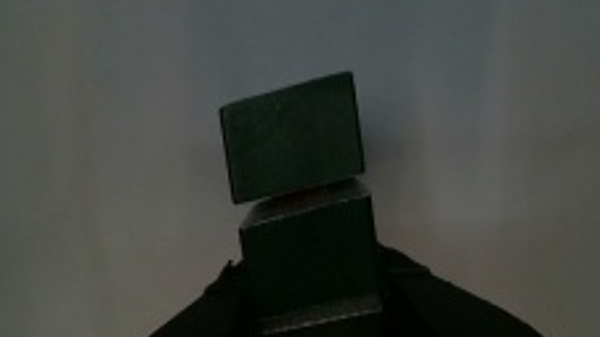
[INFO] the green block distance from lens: 9.5 cm
